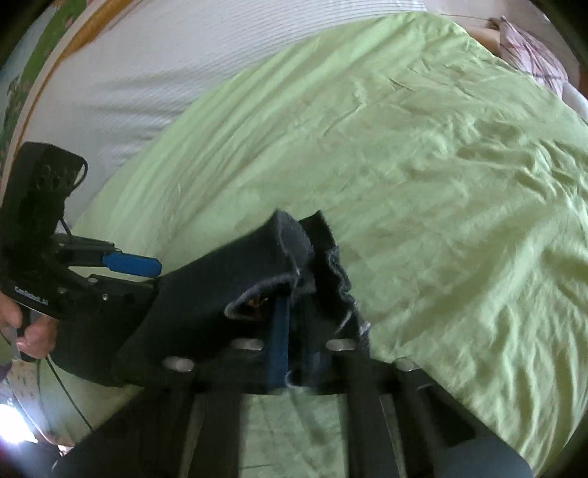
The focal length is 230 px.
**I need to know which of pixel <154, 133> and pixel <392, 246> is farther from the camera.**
pixel <154, 133>

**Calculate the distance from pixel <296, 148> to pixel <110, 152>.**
~19.0 inches

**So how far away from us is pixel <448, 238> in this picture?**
~6.9 inches

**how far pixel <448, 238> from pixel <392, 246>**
~2.3 inches

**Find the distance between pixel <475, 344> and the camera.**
~4.8 inches

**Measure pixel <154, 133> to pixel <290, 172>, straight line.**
~15.4 inches

